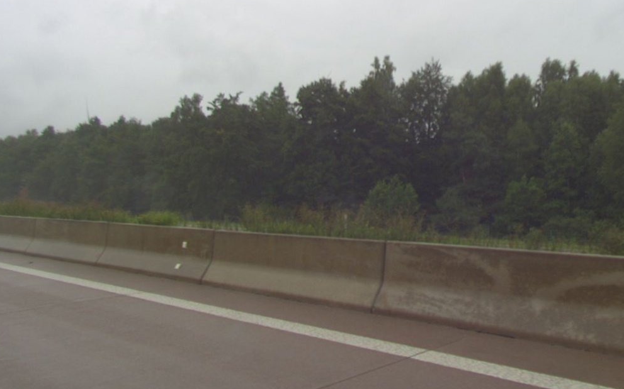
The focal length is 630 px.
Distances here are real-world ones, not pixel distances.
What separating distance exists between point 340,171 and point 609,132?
30.9 metres

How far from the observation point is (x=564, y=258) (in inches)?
224

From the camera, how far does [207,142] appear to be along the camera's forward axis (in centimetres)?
8107

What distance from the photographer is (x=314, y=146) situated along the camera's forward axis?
7510cm

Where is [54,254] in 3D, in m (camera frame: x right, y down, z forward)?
(-5.30, 1.20, 13.89)

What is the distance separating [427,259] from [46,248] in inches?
406

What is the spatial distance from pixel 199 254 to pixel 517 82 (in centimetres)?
7050

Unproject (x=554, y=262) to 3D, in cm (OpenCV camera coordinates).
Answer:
(229, 63, 572)

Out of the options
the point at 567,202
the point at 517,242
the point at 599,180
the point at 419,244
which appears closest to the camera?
the point at 517,242

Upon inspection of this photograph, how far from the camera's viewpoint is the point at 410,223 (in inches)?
292

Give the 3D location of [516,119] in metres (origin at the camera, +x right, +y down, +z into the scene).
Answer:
(24.37, -8.64, 72.11)

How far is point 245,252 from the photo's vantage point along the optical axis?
9337 millimetres

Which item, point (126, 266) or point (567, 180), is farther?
point (567, 180)

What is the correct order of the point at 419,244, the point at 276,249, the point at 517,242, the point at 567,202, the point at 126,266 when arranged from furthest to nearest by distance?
the point at 567,202 → the point at 126,266 → the point at 276,249 → the point at 419,244 → the point at 517,242

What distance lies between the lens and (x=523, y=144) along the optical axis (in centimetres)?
6809

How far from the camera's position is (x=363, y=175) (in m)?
74.8

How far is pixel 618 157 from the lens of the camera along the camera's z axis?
183ft

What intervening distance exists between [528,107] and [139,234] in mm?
68452

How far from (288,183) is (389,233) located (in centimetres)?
6994

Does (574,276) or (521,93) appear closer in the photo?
(574,276)

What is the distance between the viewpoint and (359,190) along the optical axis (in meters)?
75.0

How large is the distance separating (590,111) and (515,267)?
71.0 m

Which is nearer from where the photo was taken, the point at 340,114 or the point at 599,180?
the point at 599,180
